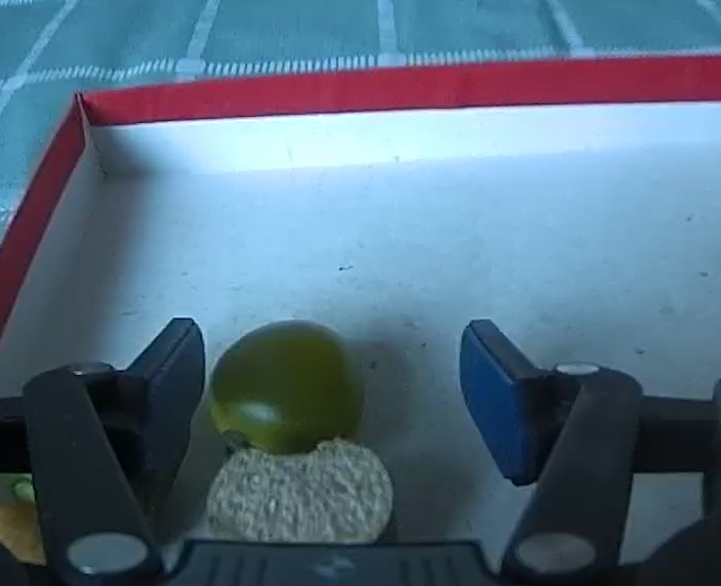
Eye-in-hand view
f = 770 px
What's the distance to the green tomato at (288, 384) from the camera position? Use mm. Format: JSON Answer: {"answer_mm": 160}
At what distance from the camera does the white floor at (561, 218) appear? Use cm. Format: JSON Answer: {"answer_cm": 24.1}
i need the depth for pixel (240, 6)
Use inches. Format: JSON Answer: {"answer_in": 14.8}
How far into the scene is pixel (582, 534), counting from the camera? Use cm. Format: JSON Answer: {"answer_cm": 7.0}
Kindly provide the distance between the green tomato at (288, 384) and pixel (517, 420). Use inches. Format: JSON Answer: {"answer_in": 2.5}
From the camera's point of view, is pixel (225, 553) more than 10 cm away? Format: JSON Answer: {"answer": false}
